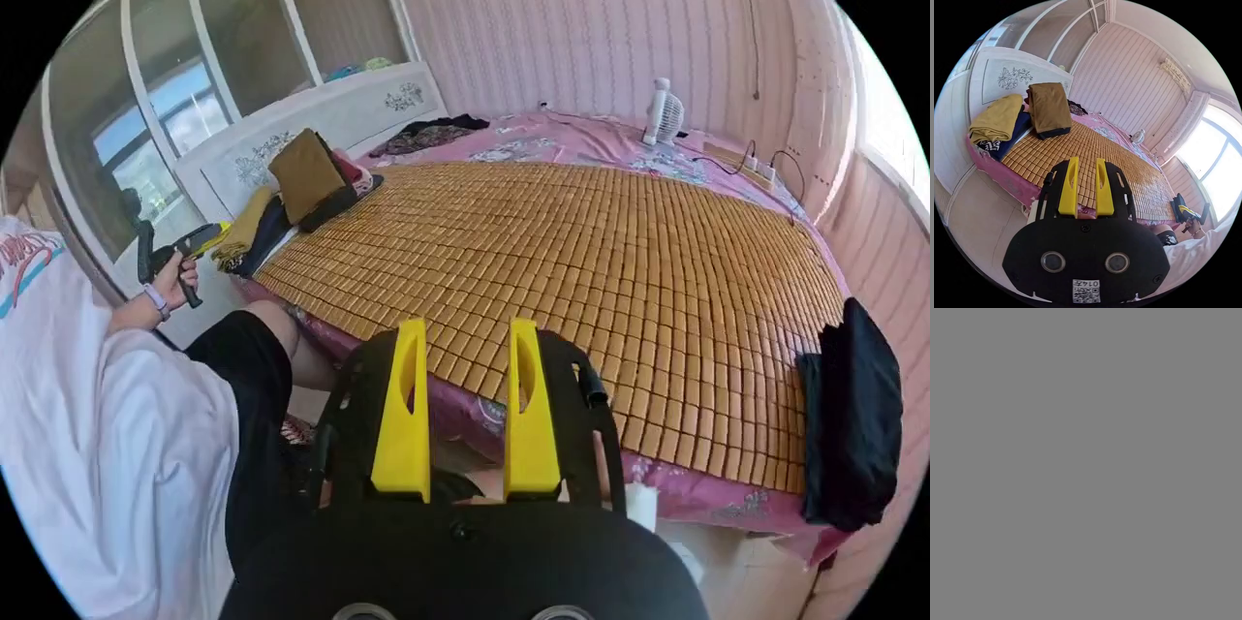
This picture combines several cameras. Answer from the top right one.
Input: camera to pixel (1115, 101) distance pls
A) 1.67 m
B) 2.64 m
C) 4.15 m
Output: A
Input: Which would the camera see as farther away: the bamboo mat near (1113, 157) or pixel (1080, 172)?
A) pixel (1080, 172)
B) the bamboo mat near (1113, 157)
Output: B
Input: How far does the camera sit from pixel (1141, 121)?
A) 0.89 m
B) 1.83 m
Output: B
